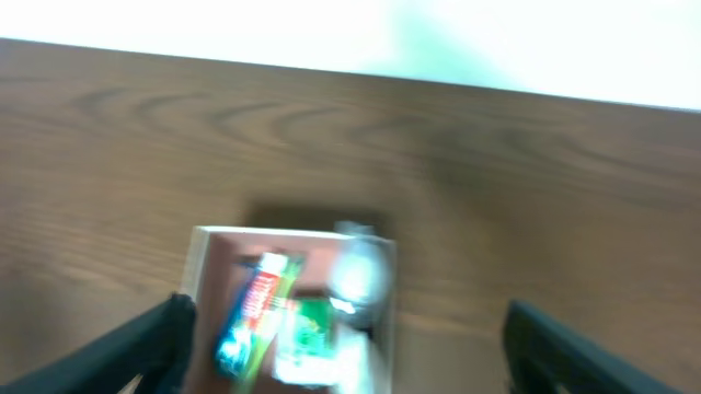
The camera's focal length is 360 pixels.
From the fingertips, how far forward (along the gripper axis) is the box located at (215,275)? 270 mm.
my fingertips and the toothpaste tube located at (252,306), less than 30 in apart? Yes.
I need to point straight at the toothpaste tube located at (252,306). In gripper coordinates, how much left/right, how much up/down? 112 mm left, then 218 mm down.
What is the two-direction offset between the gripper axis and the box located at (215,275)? 158 mm left, then 190 mm down.
